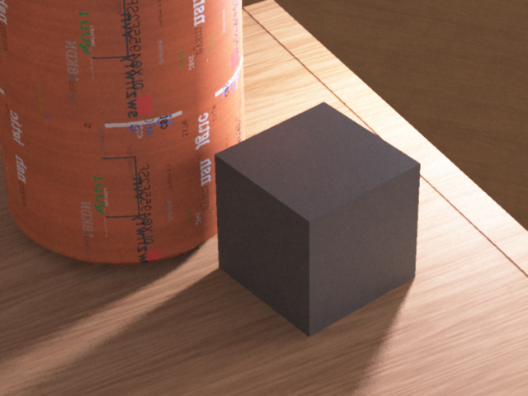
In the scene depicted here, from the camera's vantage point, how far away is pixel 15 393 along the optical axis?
0.576 meters

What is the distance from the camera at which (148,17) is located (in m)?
0.563

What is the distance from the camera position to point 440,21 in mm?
3625

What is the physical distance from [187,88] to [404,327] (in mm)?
110

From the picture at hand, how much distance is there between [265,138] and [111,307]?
0.261 feet

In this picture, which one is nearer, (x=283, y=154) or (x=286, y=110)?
(x=283, y=154)

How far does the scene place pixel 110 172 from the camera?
1.955 feet

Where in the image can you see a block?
(317, 216)

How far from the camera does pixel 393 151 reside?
0.597 meters

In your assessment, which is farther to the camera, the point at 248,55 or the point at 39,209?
the point at 248,55

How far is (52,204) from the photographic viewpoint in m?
0.612

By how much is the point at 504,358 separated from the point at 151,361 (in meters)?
0.118

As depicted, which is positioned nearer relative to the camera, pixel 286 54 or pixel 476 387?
pixel 476 387

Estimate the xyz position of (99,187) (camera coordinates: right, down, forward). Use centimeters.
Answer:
(-5.6, -0.4, 60.0)

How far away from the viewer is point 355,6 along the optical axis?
12.075 ft

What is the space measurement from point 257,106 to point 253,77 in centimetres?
2.2

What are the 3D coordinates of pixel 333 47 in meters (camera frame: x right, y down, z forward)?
(0.141, -0.305, 3.551)

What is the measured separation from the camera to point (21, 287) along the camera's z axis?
619 millimetres
